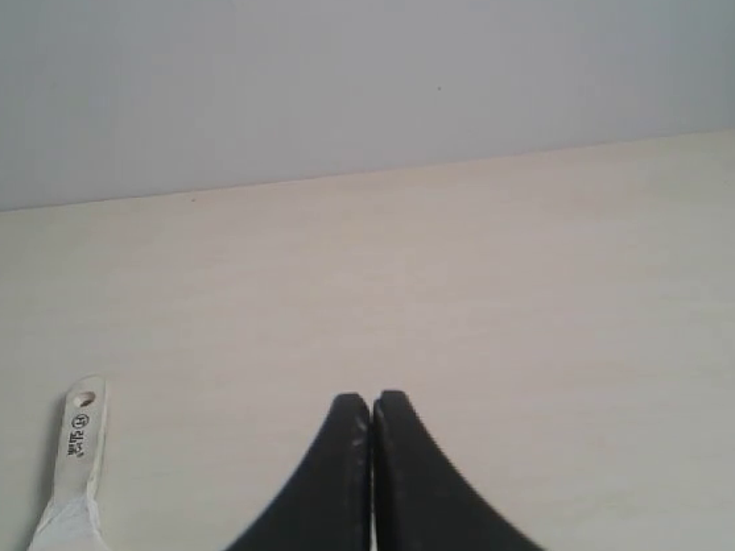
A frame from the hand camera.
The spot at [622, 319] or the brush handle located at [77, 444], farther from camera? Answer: The spot at [622, 319] is the farther one.
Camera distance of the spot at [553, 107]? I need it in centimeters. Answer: About 65.1 centimeters from the camera.
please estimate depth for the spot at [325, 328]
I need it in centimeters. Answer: Estimated at 46.1 centimeters.
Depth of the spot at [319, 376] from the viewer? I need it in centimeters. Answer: 42.1 centimeters, roughly.
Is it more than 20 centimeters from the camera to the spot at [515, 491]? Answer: Yes.
